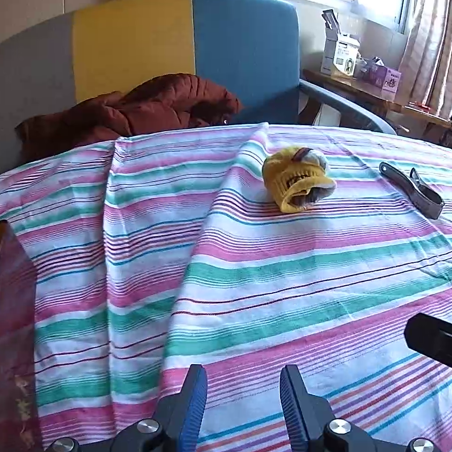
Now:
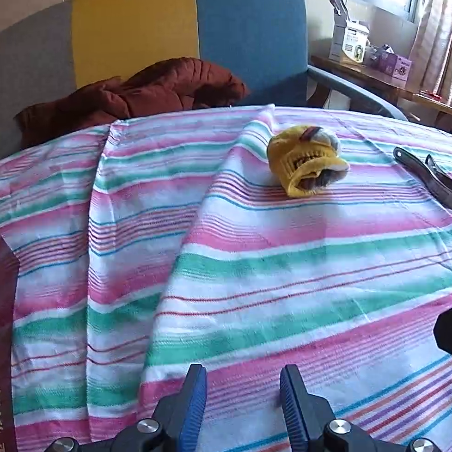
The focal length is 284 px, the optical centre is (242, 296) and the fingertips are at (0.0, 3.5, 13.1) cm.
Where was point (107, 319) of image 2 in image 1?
[126, 320]
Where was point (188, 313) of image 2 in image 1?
[198, 313]
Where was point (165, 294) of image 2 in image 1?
[179, 296]
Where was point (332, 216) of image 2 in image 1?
[321, 229]
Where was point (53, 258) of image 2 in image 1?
[71, 266]
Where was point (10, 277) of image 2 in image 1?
[30, 283]
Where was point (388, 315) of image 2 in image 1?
[371, 314]
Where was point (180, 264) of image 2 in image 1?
[190, 272]
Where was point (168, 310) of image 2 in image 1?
[183, 310]
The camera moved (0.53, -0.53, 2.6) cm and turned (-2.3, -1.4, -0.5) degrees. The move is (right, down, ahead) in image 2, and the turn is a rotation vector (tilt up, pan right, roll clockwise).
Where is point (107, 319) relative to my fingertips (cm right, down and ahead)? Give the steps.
Match in image 1: (126, 320)
Lens distortion: too large to triangulate
Depth ≈ 14.2 cm
Right of the camera ≈ -7.3 cm
Down from the camera ≈ 1.2 cm
Offset = (right, down, depth) - fingertips = (-7.3, 1.2, 14.2) - (0.0, 3.5, 13.1) = (-7.3, -2.3, 1.1) cm
Between the fingers? no
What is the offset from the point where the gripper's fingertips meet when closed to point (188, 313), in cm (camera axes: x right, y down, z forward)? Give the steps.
Match in image 1: (198, 313)
Lens distortion: small
With the camera's turn undone = (198, 313) rotated by (2.3, 1.4, 0.5) degrees = (205, 301)
Disparity in x = 205 - 188 = 17 px
Pixels from centre = 205 - 242 = -37 px
Depth = (focal length × move right - pixels from centre × move ahead) / disparity = (284 × 0.53 - (-37) × 2.6) / 17 = (150.52 - (-96.2)) / 17 = 246.72 / 17 = 14.5 cm
Right of the camera = (x - centre x) × depth / focal length = (188 - 242) × 14.5 / 284 = -2.8 cm
Down from the camera = (y - centre y) × depth / focal length = (313 - 296) × 14.5 / 284 = 0.9 cm
Offset = (right, down, depth) - fingertips = (-2.8, 0.9, 14.5) - (0.0, 3.5, 13.1) = (-2.8, -2.6, 1.4) cm
Between the fingers? no
